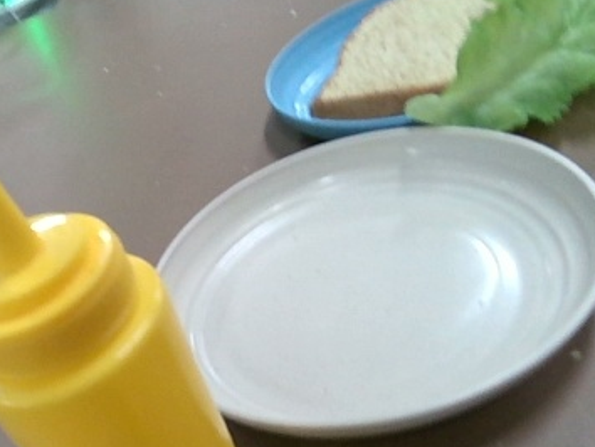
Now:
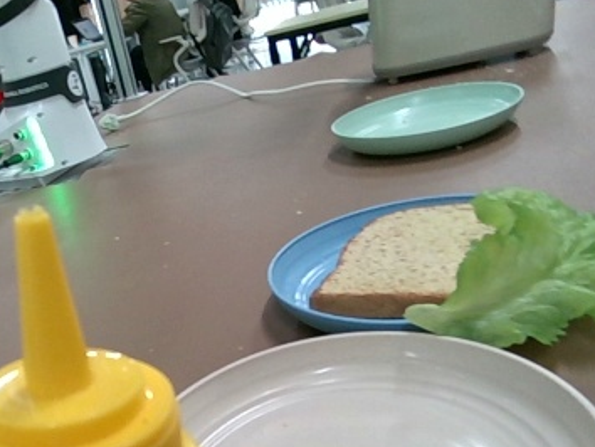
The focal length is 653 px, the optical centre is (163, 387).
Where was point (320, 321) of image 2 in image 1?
[320, 130]
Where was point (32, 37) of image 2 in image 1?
out of view
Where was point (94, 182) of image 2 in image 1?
[72, 9]
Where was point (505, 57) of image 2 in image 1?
out of view
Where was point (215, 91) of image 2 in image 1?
out of view
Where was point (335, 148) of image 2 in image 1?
out of view
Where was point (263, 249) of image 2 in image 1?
[258, 60]
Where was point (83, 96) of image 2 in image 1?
out of view
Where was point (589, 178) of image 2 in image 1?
out of view
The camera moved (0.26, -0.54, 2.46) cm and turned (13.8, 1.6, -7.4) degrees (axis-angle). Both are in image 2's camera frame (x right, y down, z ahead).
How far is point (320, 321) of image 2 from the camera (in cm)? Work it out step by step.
In image 1: (320, 130)
Lens distortion: small
Without the rotation = (320, 130) rotated by (-13.8, -1.6, 7.4) degrees = (312, 319)
Disparity in x = 312 - 320 = -8 px, too small to triangulate
Depth ≈ 38.4 cm
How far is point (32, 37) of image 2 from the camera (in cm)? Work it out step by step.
In image 1: out of view, so can't triangulate
Depth ≈ 96.7 cm
